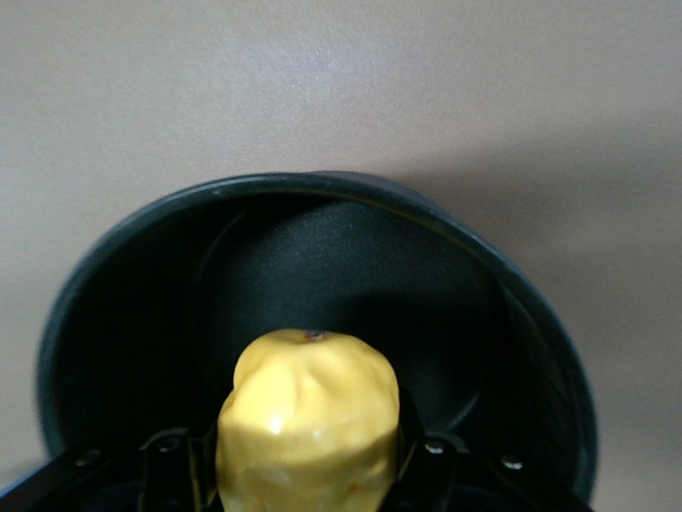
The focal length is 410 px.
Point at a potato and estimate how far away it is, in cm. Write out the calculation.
Position in the image: (309, 421)
Endpoints: (217, 420), (399, 420)
Span in the image = 399 - 217 = 182 px
True span ≈ 5.4 cm
Distance = focal length * true span / span in the image = 410 * 5.4 / 182 = 12.2 cm
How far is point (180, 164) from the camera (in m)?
0.196
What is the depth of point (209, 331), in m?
0.204
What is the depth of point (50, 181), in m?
0.207
